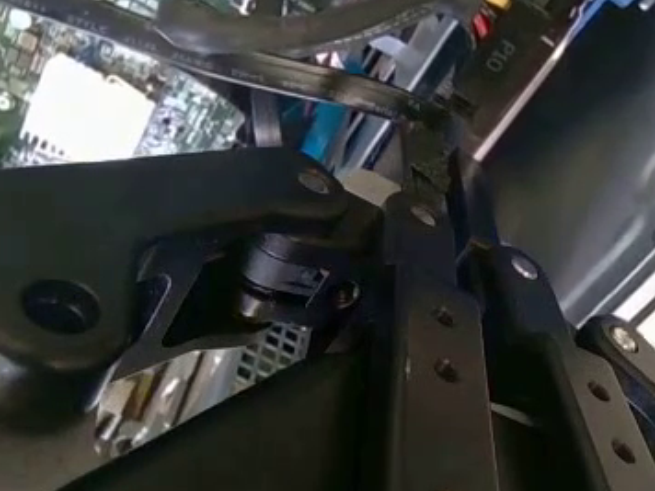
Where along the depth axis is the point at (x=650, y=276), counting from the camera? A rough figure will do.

The depth of the point at (x=650, y=276) is 0.16 m.

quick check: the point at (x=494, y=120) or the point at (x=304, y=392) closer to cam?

Weighing the point at (x=494, y=120) against the point at (x=304, y=392) for camera distance, the nearer is the point at (x=304, y=392).

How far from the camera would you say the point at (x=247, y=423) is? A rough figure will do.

Measured from the camera, the point at (x=247, y=423) is 0.08 m away.

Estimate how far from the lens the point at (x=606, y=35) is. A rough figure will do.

From the look of it, the point at (x=606, y=35) is 0.24 m from the camera.

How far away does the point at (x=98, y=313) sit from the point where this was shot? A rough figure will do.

From the look of it, the point at (x=98, y=313) is 0.07 m from the camera.

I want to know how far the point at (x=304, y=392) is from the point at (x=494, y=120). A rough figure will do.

From the point at (x=304, y=392) to the point at (x=494, y=120) it is 0.10 m.

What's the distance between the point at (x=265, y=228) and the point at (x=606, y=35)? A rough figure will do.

The distance from the point at (x=265, y=228) to the point at (x=606, y=35) is 0.18 m.

